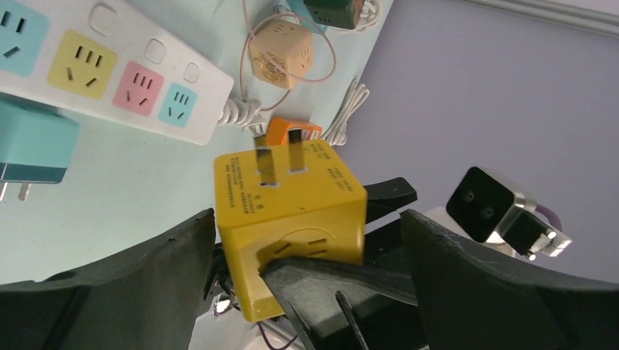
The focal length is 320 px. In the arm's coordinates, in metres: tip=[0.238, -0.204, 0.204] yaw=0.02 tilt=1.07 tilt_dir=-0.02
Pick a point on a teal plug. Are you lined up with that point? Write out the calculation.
Teal plug: at (39, 134)
Spot straight below the gripper: (308, 215)
Error right in the image: about -0.028 m
Error up in the image: about -0.003 m
Image right, in the arm's axes = (cos(yaw), sin(yaw)) = (cos(0.02), sin(0.02)) = (1.000, 0.020)
Image up, in the arm's axes = (-sin(yaw), cos(yaw)) = (-0.020, 1.000)
Move = error right * image right + error up * image up = -0.028 * (1.000, 0.020) + (-0.003) * (-0.020, 1.000) = (-0.028, -0.004) m
Goal = tip + move = (0.238, -0.204) + (-0.028, -0.004) = (0.210, -0.208) m
Length of the move = sqrt((-0.028)^2 + (-0.004)^2) = 0.028 m
Lined up (within 0.02 m)? 0.028 >= 0.02, so no
